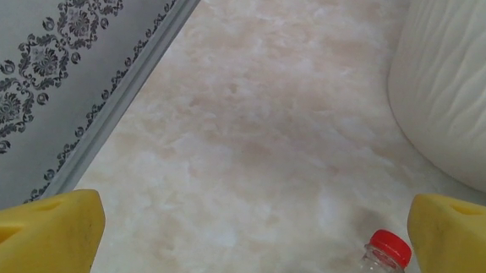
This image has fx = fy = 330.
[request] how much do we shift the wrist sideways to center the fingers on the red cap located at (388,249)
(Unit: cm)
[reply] Just about 10.1 cm right.
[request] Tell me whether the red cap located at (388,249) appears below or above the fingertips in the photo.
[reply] The red cap located at (388,249) appears below the fingertips in the photo.
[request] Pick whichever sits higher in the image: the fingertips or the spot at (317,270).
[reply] The fingertips are higher in the image.
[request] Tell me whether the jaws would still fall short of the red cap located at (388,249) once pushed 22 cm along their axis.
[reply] No.
